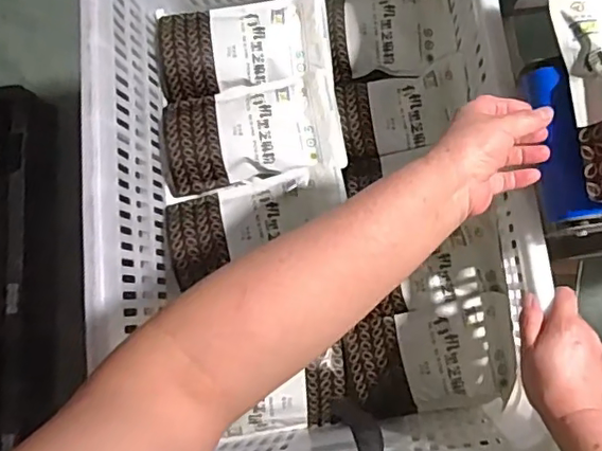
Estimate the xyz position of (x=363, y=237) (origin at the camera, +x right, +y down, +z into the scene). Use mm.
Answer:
(41, 8, 389)

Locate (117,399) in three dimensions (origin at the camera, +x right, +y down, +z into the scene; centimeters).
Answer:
(-9.2, 8.8, 33.2)

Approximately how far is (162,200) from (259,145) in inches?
5.29

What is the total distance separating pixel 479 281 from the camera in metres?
0.669

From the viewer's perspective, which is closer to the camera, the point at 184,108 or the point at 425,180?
the point at 425,180

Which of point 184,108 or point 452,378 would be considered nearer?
point 452,378

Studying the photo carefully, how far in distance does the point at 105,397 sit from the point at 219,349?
0.064 m

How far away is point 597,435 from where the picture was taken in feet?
1.444

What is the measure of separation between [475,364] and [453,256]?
124 mm

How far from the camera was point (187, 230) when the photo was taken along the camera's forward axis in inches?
28.31

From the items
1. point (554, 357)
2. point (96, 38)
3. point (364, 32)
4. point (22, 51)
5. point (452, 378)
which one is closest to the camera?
point (554, 357)

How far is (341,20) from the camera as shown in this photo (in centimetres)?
75.6

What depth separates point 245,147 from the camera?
731 millimetres

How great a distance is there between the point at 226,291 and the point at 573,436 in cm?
29.3

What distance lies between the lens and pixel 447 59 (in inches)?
28.33

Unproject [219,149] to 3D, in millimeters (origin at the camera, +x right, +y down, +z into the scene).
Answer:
(-96, -93, 731)

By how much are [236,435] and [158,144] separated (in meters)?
0.358

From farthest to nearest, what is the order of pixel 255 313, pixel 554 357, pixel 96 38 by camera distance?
pixel 96 38
pixel 554 357
pixel 255 313

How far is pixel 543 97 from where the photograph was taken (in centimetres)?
49.1

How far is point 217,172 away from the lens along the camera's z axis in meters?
0.742

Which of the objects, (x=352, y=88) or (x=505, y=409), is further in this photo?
(x=352, y=88)

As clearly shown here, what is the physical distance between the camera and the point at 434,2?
2.416 ft

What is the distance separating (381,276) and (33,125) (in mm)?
1086
